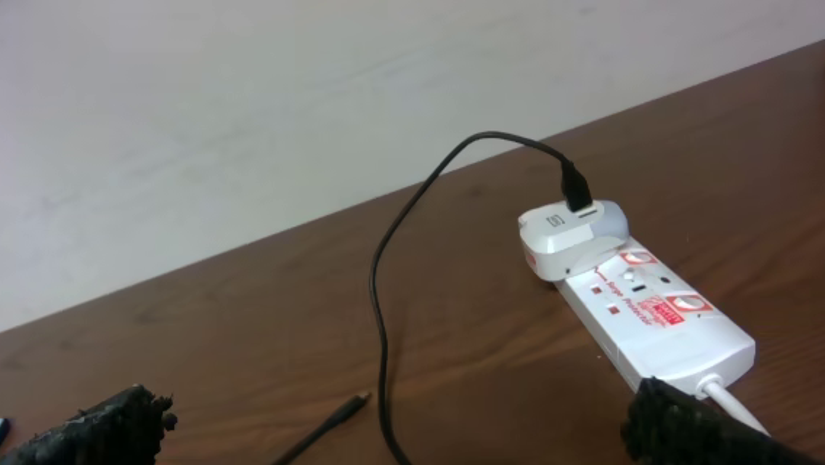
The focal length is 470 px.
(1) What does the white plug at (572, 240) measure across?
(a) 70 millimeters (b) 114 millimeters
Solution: (a)
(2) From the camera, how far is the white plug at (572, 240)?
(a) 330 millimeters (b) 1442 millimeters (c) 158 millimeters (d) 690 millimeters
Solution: (a)
